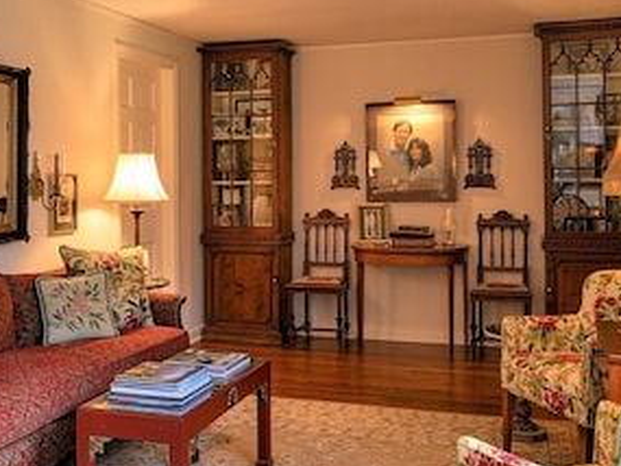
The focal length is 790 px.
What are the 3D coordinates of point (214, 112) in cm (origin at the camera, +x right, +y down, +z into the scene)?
(-83, -105, 671)

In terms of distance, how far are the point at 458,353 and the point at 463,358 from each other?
5.7 inches

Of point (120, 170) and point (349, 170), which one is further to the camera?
point (349, 170)

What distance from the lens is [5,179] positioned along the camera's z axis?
4311mm

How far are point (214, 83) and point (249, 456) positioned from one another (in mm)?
3733

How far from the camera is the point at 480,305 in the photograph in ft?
21.0

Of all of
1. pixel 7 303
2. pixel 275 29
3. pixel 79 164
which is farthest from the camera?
pixel 275 29

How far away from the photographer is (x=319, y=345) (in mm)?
6488

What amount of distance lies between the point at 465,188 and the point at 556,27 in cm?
145

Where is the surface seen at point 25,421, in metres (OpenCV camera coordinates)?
(-1.14, 0.75, 3.14)

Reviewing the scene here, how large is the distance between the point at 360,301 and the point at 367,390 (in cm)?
148

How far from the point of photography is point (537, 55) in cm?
628

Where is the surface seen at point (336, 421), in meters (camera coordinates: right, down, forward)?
(0.14, 1.03, 4.40)

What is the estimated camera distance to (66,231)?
15.9ft

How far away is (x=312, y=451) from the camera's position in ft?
12.8

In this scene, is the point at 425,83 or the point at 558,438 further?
the point at 425,83

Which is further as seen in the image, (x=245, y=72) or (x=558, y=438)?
(x=245, y=72)

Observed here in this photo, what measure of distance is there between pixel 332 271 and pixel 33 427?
12.7ft

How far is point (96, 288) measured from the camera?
427 cm

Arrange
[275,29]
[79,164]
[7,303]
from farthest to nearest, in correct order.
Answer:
1. [275,29]
2. [79,164]
3. [7,303]

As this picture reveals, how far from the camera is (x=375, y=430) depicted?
424 cm

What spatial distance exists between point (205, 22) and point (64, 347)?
277cm

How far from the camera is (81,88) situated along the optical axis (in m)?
4.98
